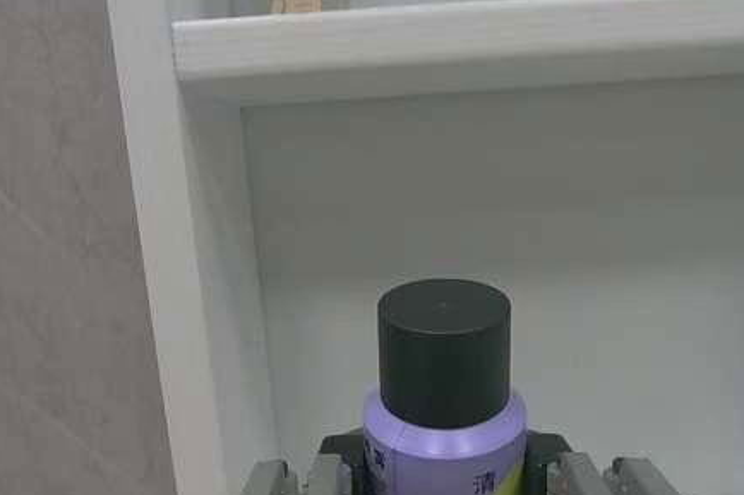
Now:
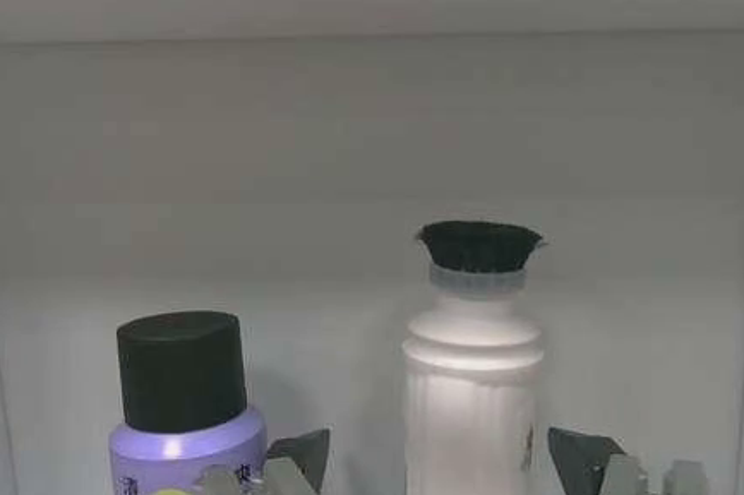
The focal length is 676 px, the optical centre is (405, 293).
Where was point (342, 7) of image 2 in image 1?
[569, 75]
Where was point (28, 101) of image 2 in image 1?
[302, 146]
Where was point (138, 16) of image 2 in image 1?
[425, 86]
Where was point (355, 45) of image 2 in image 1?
[543, 94]
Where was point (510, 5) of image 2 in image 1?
[680, 69]
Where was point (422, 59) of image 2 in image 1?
[591, 102]
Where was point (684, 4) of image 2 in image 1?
out of view
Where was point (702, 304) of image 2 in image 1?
out of view
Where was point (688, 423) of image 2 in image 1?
out of view
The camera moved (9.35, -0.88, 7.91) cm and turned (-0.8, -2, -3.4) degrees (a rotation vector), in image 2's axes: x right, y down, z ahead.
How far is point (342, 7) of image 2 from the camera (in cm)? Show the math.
Match in image 1: (569, 75)
Lens distortion: small
Corrected for the turn = (569, 75) rotated by (0.8, 2, 3.4) degrees = (608, 73)
Parallax in x = 608 − 342 = 266 px
Pixels from centre = 608 − 405 = 203 px
Depth = (focal length × move right − pixels from centre × move ahead) ÷ parallax = (676 × 9.35 − 203 × 7.91) ÷ 266 = (6320.6 − 1605.73) ÷ 266 = 4714.87 ÷ 266 = 17.7 cm
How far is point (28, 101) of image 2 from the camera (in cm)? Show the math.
Match in image 1: (302, 146)
Lens distortion: small
Corrected for the turn = (302, 146) rotated by (0.8, 2, 3.4) degrees = (335, 132)
Parallax in x = 335 − 28 = 307 px
Pixels from centre = 335 − 405 = -70 px
Depth = (focal length × move right − pixels from centre × move ahead) ÷ parallax = (676 × 9.35 − (-70) × 7.91) ÷ 307 = (6320.6 − (-553.7)) ÷ 307 = 6874.3 ÷ 307 = 22.4 cm
